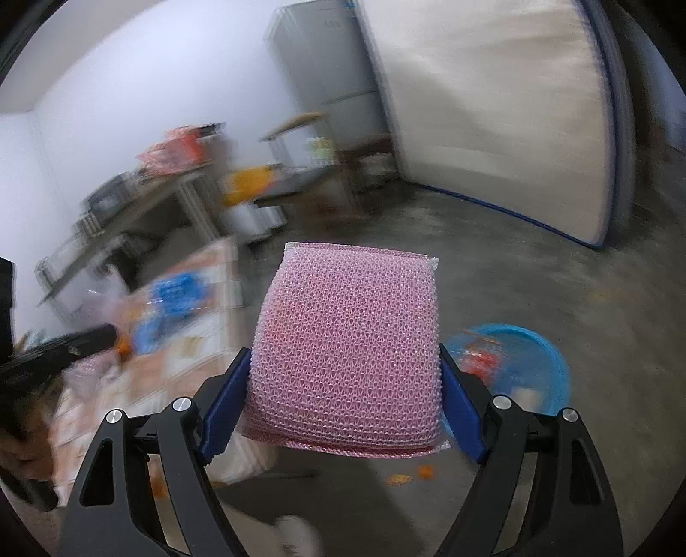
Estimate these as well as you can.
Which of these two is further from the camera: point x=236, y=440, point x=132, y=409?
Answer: Point x=132, y=409.
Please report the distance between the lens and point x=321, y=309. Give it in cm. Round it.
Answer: 11 centimetres.
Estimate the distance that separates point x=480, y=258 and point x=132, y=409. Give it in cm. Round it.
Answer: 112 centimetres.
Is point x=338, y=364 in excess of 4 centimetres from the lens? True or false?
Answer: True.
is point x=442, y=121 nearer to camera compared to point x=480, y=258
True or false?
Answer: False.
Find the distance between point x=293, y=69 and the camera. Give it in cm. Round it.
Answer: 155 centimetres.
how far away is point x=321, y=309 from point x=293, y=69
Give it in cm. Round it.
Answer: 224 centimetres.
